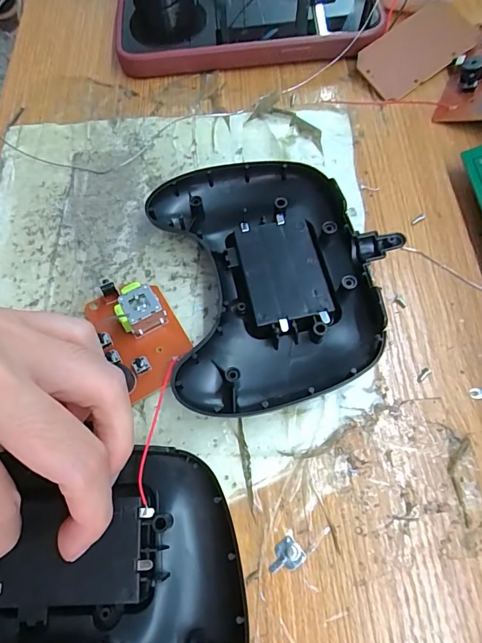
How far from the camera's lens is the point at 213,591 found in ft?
0.47

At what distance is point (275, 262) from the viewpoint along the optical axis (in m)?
0.19

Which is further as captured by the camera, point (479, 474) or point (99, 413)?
point (479, 474)

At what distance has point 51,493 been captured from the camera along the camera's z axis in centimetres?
14.8

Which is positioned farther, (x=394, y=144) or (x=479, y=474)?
(x=394, y=144)

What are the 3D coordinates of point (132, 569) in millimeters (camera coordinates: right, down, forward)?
(-39, 89, 137)

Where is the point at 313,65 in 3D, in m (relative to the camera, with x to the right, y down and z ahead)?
(0.045, -0.158, 0.260)

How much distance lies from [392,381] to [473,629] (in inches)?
3.62

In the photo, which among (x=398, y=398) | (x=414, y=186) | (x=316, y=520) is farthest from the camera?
(x=414, y=186)

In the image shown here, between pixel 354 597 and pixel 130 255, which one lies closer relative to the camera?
pixel 354 597

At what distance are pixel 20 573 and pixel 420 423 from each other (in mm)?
167

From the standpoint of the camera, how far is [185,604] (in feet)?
0.46

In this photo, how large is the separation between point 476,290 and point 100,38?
28.8 centimetres

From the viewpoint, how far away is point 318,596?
145 millimetres

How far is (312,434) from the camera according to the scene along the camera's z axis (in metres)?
0.17

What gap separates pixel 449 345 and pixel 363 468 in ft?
0.23

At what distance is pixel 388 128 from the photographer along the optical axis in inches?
9.50

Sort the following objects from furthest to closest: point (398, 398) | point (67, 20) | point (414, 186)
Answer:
point (67, 20) > point (414, 186) > point (398, 398)

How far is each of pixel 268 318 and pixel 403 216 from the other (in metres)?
0.10

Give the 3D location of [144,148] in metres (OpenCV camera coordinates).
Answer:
(-0.057, -0.101, 0.237)

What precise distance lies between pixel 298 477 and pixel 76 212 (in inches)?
6.98

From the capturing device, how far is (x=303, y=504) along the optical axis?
0.16 m

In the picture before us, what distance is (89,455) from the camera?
115 mm
